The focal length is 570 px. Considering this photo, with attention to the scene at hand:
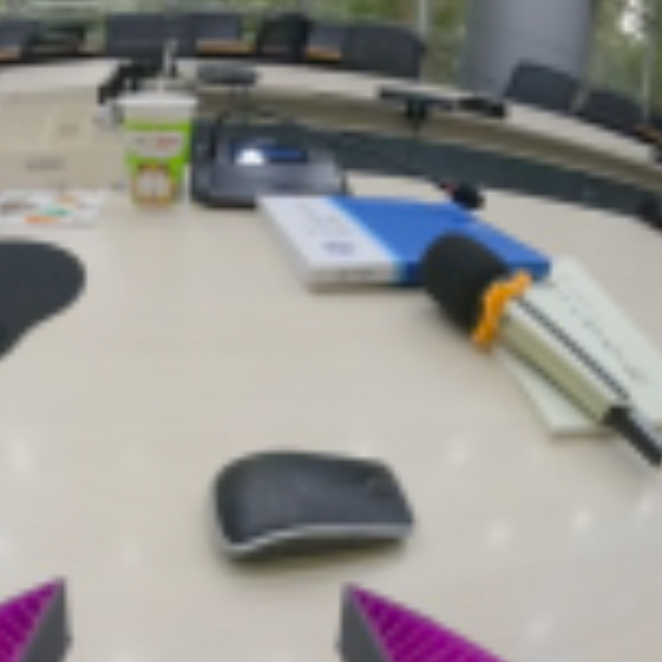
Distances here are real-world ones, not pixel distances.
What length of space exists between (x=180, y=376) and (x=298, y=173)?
0.424m

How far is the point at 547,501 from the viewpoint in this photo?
34.2 cm

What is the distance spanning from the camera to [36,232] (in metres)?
0.562

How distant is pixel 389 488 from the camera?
0.306 m

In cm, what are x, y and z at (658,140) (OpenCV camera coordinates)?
(302.8, -170.6, 425.1)

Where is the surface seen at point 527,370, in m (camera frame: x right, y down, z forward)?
(0.167, 0.029, 0.461)

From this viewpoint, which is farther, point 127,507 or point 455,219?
point 455,219

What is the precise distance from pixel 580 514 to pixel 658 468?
113 millimetres

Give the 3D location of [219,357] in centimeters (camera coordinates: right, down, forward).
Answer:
(-8.1, 1.9, 41.5)

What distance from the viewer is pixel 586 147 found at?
2.072 metres

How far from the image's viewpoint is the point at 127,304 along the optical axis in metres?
0.460

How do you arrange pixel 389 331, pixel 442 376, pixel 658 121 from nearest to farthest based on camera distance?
pixel 442 376, pixel 389 331, pixel 658 121

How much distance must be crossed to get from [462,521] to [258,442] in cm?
13.2

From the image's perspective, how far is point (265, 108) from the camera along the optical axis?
5.744 feet

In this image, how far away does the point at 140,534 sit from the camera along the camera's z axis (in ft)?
0.877

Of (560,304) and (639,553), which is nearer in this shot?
(639,553)

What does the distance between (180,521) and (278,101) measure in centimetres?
169.0

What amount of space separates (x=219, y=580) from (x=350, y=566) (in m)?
0.068

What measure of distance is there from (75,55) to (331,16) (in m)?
3.159

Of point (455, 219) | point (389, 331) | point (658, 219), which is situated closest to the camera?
point (389, 331)

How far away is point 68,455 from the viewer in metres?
0.303

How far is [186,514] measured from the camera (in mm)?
285

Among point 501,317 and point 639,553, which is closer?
point 639,553
